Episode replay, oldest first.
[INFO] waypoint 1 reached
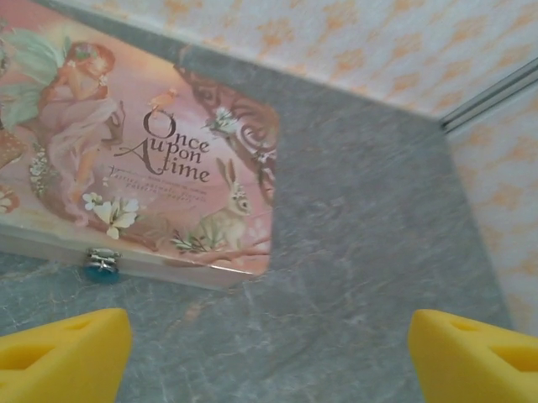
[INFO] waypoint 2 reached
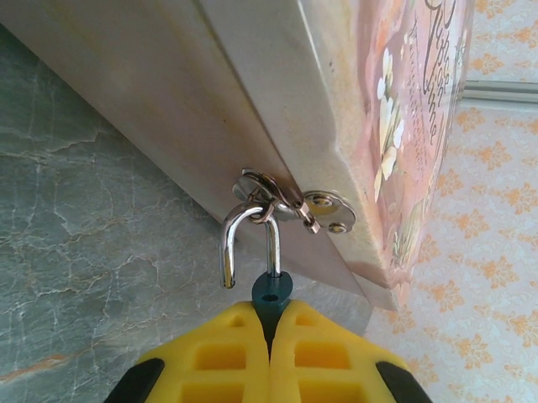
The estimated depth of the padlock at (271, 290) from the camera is 4in.
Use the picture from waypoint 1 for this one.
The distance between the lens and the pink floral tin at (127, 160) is 10in.
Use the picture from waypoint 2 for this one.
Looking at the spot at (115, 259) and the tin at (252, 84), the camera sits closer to the tin at (252, 84).
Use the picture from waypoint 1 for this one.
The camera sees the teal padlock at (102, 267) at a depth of 9in.
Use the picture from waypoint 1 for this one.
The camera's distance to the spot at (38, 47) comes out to 10in.
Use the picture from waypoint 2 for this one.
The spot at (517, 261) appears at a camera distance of 22in.
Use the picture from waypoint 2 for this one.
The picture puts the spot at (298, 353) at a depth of 3in.
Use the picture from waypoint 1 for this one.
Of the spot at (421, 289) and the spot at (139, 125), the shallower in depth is the spot at (139, 125).
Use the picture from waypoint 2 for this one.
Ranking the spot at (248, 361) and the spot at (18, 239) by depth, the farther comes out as the spot at (18, 239).
